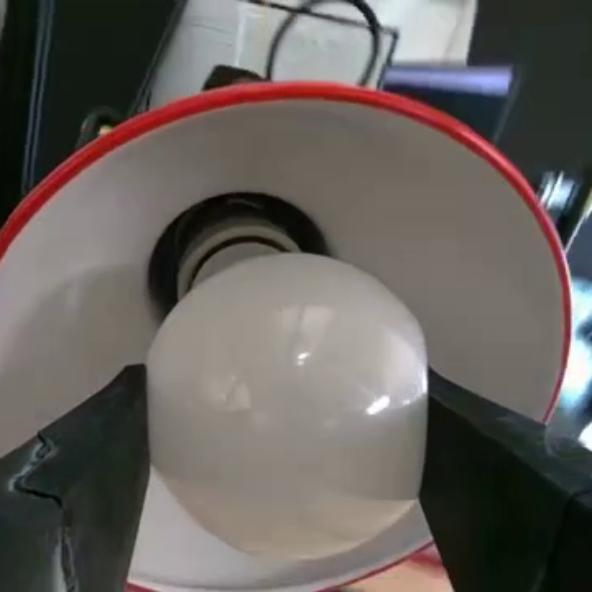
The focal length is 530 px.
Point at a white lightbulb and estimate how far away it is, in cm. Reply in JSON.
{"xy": [285, 413], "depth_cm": 9.0}
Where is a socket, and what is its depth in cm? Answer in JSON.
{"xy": [226, 229], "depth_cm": 13.2}
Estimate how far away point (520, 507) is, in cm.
6.6
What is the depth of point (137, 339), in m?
0.147
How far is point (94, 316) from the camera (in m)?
0.138
